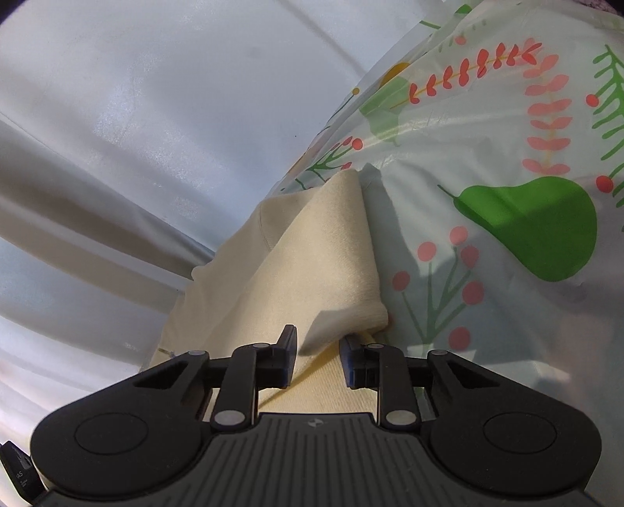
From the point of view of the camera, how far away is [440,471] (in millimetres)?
40

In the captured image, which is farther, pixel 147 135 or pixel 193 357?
pixel 147 135

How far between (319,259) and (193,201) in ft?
0.907

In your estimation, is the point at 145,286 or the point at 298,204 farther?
the point at 145,286

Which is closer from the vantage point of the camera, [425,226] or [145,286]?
[425,226]

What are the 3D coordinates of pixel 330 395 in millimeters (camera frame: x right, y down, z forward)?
(9, 77, 159)

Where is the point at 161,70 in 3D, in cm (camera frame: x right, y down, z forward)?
(-18.2, -23.0, 24.8)

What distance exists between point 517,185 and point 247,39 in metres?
0.323

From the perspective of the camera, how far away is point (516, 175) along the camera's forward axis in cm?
12.9

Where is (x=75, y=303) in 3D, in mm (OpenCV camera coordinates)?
(-413, 65, 370)

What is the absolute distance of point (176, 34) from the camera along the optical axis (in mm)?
225

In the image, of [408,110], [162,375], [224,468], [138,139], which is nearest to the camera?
[224,468]

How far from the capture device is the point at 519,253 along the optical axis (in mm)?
116

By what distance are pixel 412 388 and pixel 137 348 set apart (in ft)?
1.889

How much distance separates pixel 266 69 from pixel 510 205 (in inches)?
12.42

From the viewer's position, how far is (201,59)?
0.259m

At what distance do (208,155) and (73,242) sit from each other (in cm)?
24.7

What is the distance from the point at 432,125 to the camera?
189 millimetres

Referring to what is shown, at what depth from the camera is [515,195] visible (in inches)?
5.01

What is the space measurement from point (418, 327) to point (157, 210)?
363 mm

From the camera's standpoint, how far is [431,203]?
6.63 inches

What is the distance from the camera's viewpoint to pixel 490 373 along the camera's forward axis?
0.226ft

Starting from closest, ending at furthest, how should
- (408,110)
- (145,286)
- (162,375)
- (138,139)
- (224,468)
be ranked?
(224,468) < (162,375) < (408,110) < (138,139) < (145,286)
